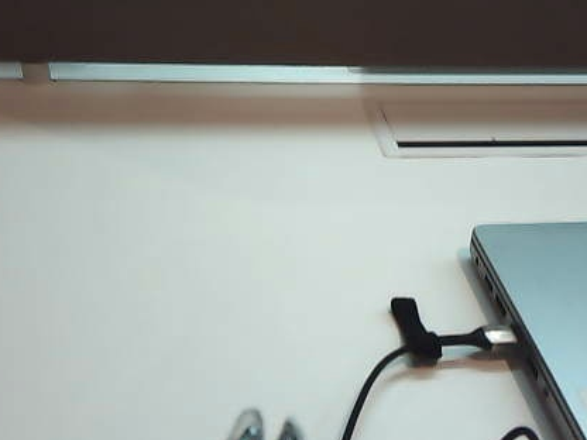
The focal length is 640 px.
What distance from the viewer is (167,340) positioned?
0.334 meters

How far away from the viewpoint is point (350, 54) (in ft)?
1.976

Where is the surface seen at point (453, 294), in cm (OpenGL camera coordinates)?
(9.2, -4.3, -36.7)

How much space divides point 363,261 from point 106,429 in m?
0.173

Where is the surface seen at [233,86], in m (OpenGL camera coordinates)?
(-0.058, 0.130, -0.622)

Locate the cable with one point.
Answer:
(498, 337)

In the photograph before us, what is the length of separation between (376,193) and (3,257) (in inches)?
9.56

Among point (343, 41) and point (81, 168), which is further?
point (343, 41)

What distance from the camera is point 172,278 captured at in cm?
37.5

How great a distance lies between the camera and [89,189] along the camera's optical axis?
0.456 m

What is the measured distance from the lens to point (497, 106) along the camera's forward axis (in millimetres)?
597

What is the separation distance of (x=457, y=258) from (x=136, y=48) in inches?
14.26

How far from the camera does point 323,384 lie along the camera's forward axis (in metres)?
0.310

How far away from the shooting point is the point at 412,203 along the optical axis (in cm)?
44.9

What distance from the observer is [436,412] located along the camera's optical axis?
0.973 ft

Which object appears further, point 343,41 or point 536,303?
point 343,41

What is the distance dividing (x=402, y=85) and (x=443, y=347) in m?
0.368

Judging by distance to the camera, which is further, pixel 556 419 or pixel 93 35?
pixel 93 35
